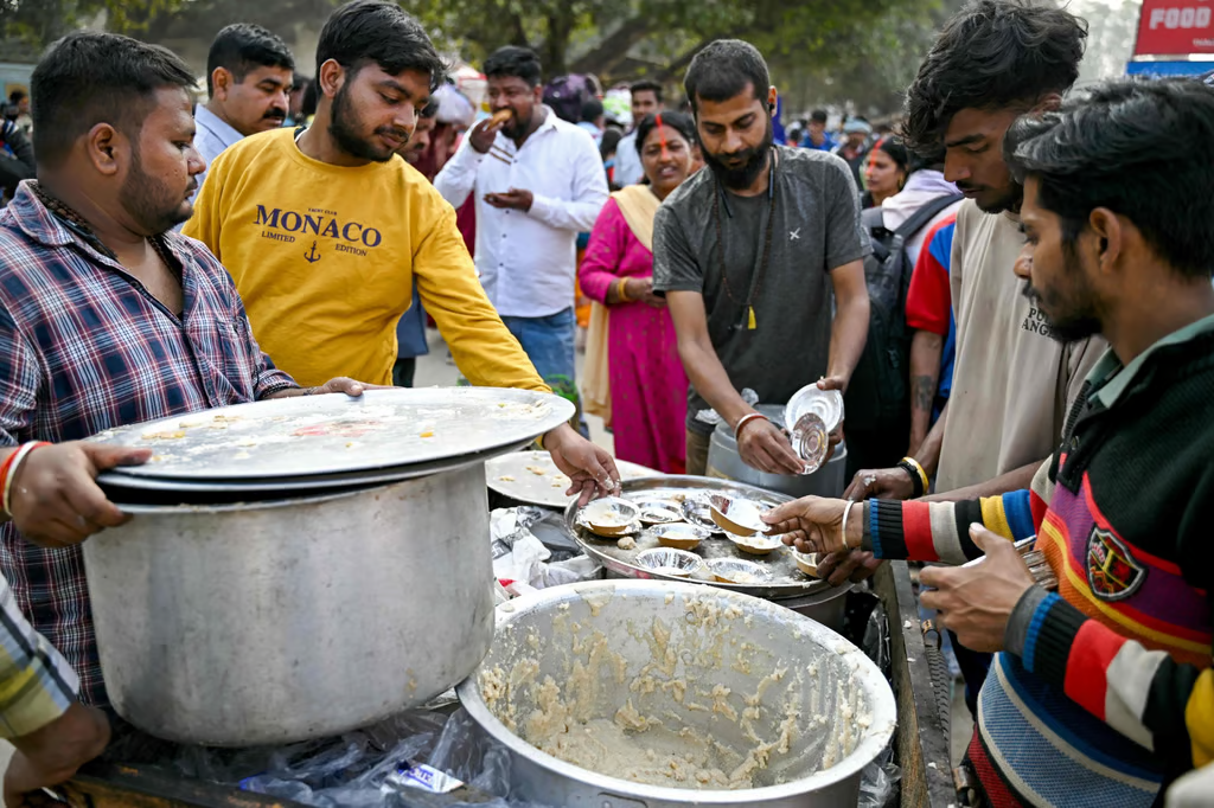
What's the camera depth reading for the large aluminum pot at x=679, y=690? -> 1.71 m.
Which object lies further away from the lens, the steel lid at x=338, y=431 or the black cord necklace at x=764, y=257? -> The black cord necklace.
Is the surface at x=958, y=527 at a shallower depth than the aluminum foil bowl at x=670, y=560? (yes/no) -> Yes.
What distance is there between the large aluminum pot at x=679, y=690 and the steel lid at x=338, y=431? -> 0.64 m.
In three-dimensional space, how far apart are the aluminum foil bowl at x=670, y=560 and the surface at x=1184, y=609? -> 0.83 m.
